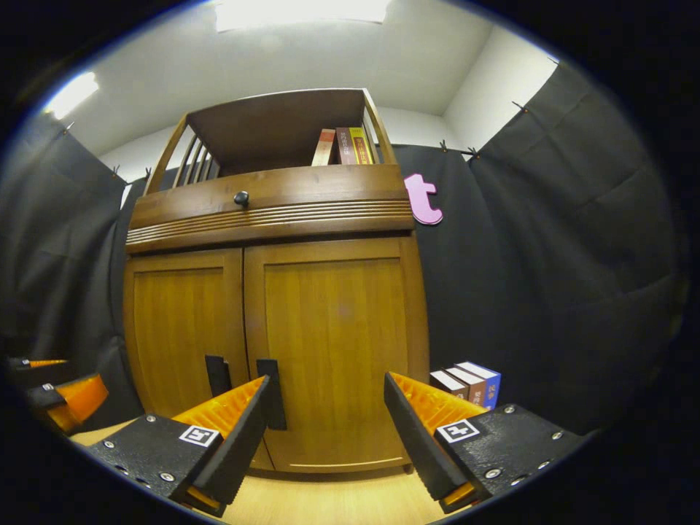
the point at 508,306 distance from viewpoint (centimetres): 90.2
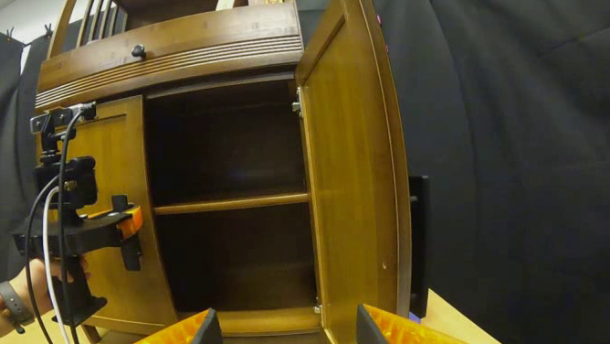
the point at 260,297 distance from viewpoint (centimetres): 66.9
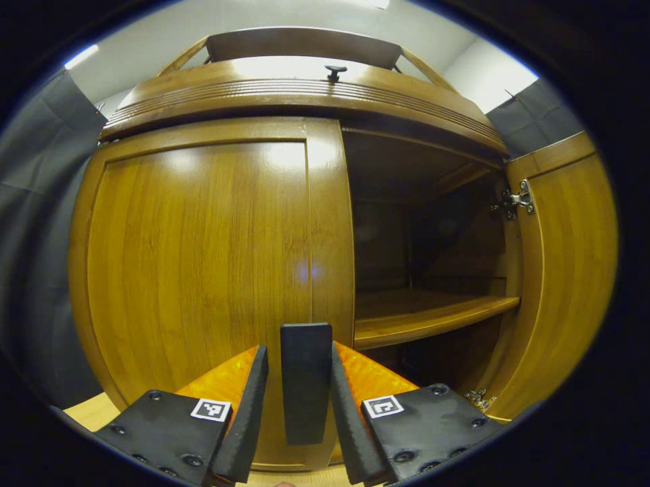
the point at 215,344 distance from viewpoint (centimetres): 13.5
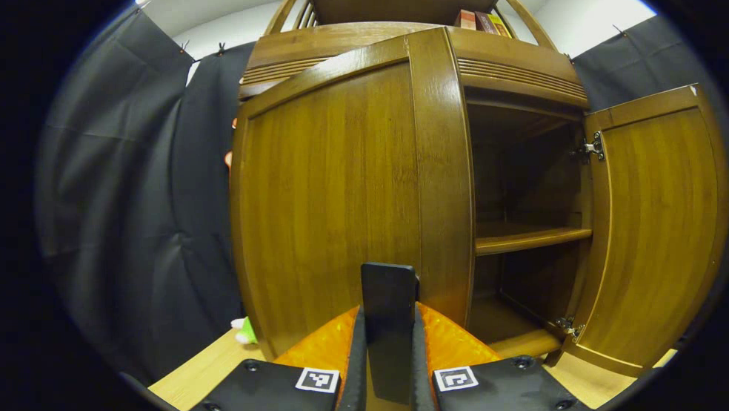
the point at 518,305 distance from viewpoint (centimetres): 49.7
